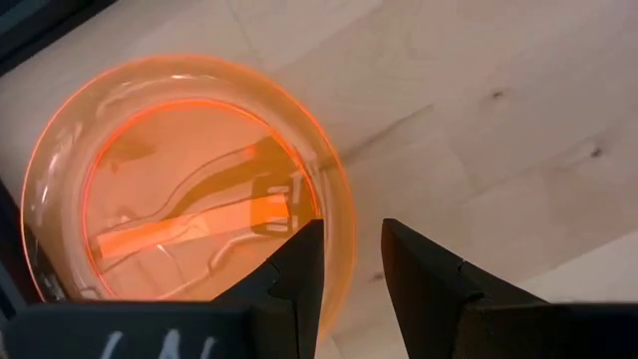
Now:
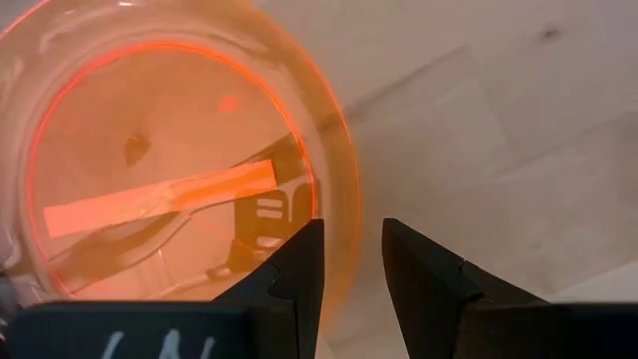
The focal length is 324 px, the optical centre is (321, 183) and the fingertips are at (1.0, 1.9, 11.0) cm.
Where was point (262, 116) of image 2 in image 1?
[276, 158]
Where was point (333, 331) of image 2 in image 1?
[337, 327]
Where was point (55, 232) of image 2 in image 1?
[106, 253]
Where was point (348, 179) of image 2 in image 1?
[345, 207]
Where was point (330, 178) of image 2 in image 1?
[331, 206]
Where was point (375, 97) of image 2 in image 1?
[365, 142]
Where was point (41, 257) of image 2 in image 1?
[95, 272]
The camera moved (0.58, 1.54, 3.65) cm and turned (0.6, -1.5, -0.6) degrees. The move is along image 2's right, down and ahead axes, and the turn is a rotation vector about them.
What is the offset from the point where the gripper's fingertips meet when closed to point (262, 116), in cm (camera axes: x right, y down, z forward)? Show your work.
Match in image 1: (276, 158)
Lens distortion: small
Without the rotation = (276, 158) rotated by (-0.6, 1.5, 0.6) degrees = (285, 161)
Parallax in y = 161 - 116 = 45 px
Pixels from centre = 161 - 183 = -22 px
Depth = (focal length × move down - pixels from centre × move ahead) / parallax = (324 × 1.54 - (-22) × 3.65) / 45 = (498.96 - (-80.3)) / 45 = 579.26 / 45 = 12.9 cm
Right of the camera = (x - centre x) × depth / focal length = (262 - 321) × 12.9 / 324 = -2.3 cm
Down from the camera = (y - centre y) × depth / focal length = (116 - 183) × 12.9 / 324 = -2.7 cm
From the fingertips = (right, down, depth) - fingertips = (-2.3, -2.7, 12.9) - (1.0, 1.9, 11.0) = (-3.3, -4.6, 1.9) cm
If I closed now, would that point be between the fingertips? no
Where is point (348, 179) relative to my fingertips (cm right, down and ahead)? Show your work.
Match in image 1: (345, 207)
Lens distortion: small
Without the rotation = (345, 207) rotated by (-0.6, 1.5, 0.6) degrees = (353, 211)
Parallax in y = 211 - 179 = 32 px
Pixels from centre = 211 - 183 = 28 px
Depth = (focal length × move down - pixels from centre × move ahead) / parallax = (324 × 1.54 - 28 × 3.65) / 32 = (498.96 - 102.2) / 32 = 396.76 / 32 = 12.4 cm
Right of the camera = (x - centre x) × depth / focal length = (348 - 321) × 12.4 / 324 = 1.0 cm
Down from the camera = (y - centre y) × depth / focal length = (179 - 183) × 12.4 / 324 = -0.2 cm
From the fingertips = (right, down, depth) - fingertips = (1.0, -0.2, 12.4) - (1.0, 1.9, 11.0) = (0.0, -2.1, 1.4) cm
If I closed now, would that point be between the fingertips? no
